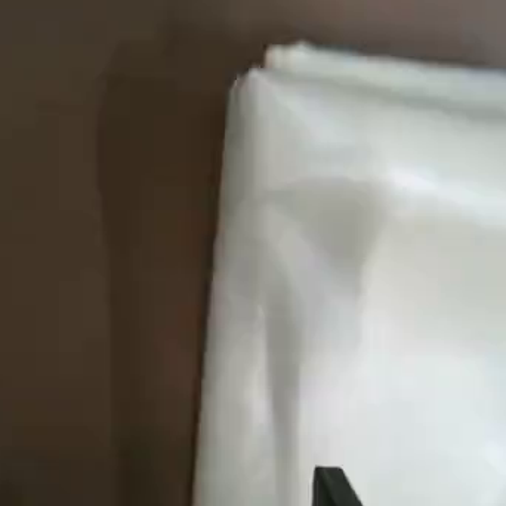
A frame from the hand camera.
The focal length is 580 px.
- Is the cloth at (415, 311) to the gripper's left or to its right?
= right
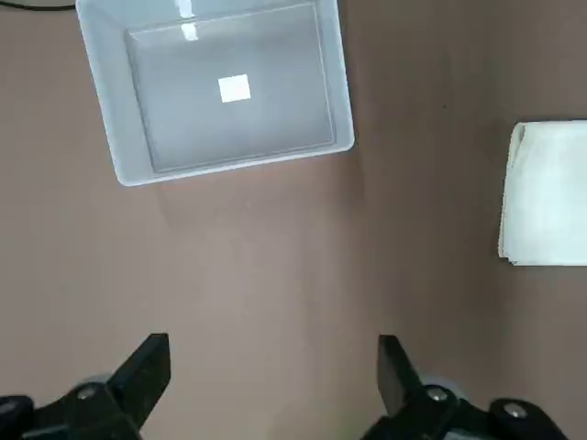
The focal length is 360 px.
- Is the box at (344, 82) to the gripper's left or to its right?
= right
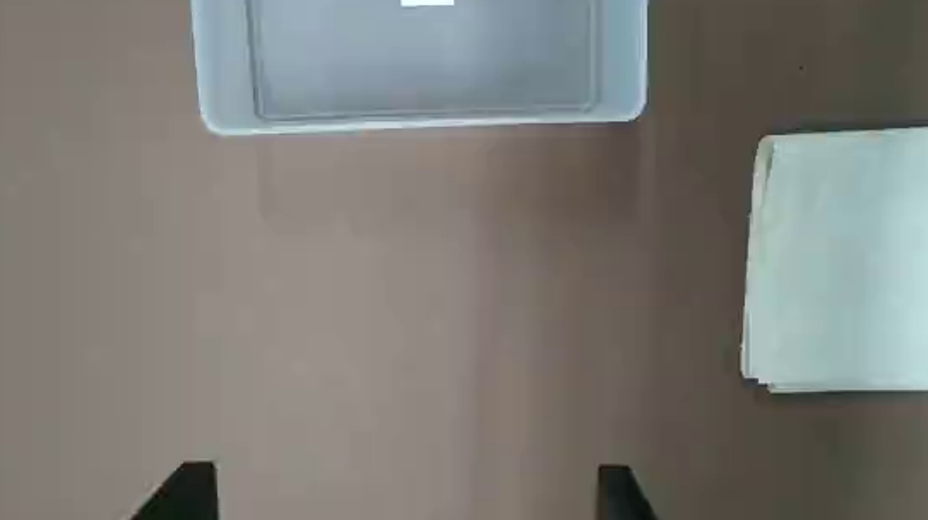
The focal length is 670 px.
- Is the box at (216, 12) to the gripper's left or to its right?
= left
